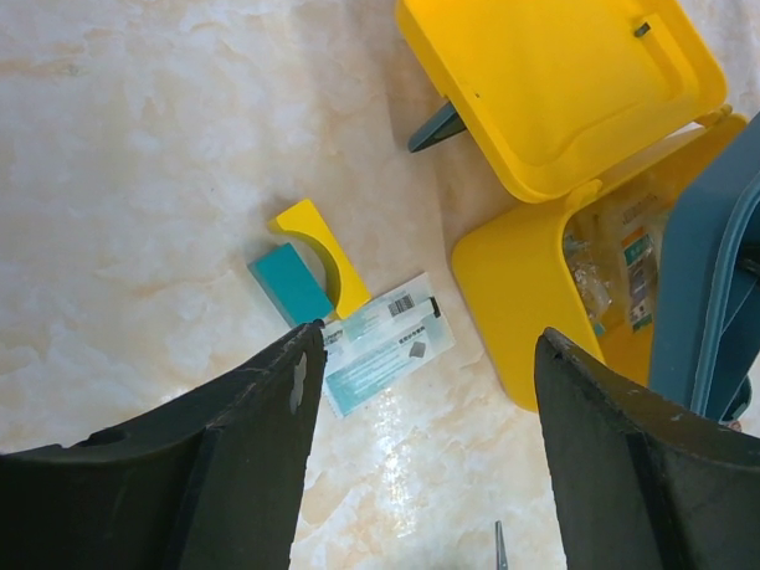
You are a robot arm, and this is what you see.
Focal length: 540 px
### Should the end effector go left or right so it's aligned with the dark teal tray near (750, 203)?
Easy: right.

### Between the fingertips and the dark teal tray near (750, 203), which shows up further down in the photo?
The fingertips are further down in the photo.

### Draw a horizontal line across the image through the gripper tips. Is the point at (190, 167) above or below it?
In the image, the point at (190, 167) is above the gripper tips.

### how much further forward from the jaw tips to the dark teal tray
Around 3.1 in to go.

